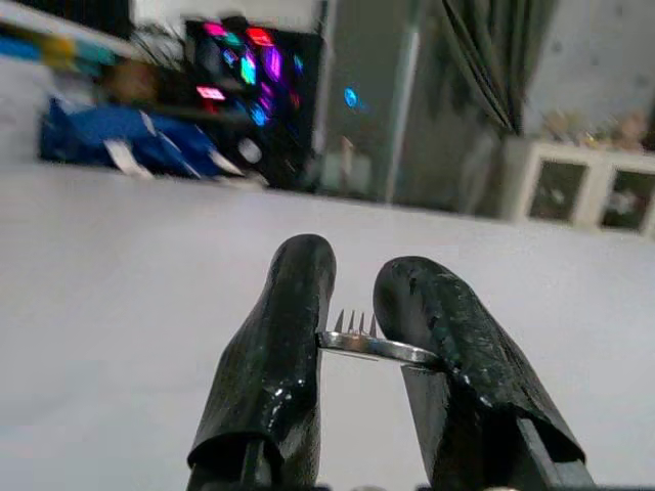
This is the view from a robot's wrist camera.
estimated 3D distance, the metal fork at (x=358, y=341) to the surface at (x=94, y=121): 100.6 centimetres
the surface at (x=83, y=154) depth value: 90.2 centimetres
true distance the surface at (x=82, y=51) to the surface at (x=24, y=116): 19.8 centimetres
sensor-to-metal fork at (x=358, y=341) distance: 6.7 centimetres
